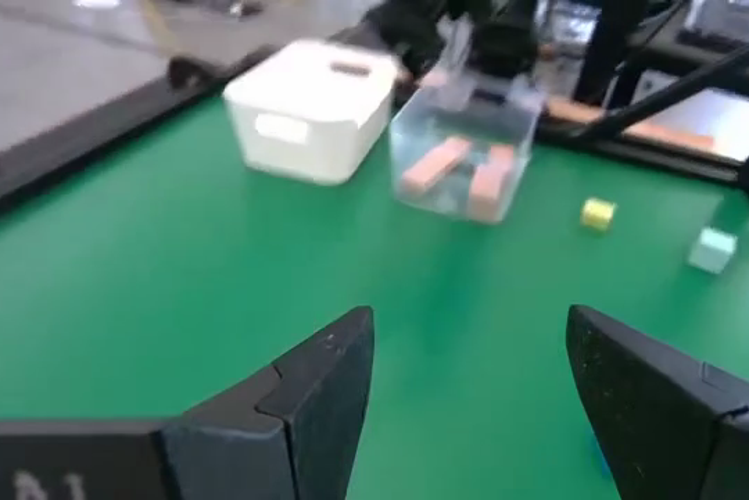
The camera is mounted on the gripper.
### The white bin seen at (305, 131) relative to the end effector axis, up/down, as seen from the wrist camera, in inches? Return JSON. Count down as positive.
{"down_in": -0.7}

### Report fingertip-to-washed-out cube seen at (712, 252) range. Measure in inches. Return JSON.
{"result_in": 16.9}

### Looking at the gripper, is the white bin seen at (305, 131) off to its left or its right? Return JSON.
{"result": "left"}

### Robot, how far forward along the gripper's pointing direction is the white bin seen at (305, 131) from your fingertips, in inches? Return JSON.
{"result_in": 14.2}

